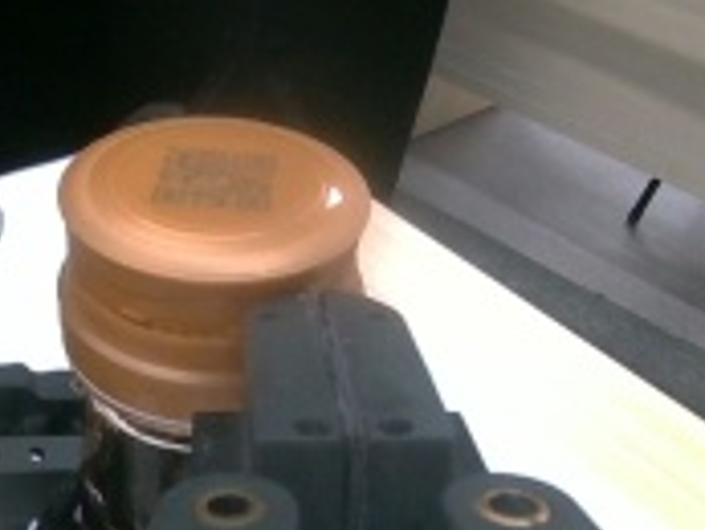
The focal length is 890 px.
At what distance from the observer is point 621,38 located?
4.913 ft

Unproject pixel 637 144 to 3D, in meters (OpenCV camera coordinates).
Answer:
(0.462, -0.196, 1.548)

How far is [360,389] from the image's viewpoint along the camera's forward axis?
87 millimetres

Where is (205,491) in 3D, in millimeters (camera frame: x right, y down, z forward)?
(-12, 18, 69)

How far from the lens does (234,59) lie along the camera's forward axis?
4.326 feet

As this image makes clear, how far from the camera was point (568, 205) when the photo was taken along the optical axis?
6.369 feet

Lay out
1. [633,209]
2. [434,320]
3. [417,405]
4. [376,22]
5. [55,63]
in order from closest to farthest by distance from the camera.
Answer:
1. [417,405]
2. [434,320]
3. [55,63]
4. [376,22]
5. [633,209]

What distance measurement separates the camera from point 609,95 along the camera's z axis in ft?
5.083

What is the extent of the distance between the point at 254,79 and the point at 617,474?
1.049 m

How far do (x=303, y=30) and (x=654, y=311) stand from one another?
2.656 ft

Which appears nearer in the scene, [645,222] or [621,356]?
[621,356]

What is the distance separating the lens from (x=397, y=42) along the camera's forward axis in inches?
60.86

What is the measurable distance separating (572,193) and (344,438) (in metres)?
1.968

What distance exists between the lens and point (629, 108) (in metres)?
1.537

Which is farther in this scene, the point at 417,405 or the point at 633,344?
the point at 633,344

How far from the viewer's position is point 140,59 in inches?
47.47

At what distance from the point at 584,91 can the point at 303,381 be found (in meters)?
1.567

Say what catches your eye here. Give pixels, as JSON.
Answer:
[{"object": "brown cap", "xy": [213, 258]}]
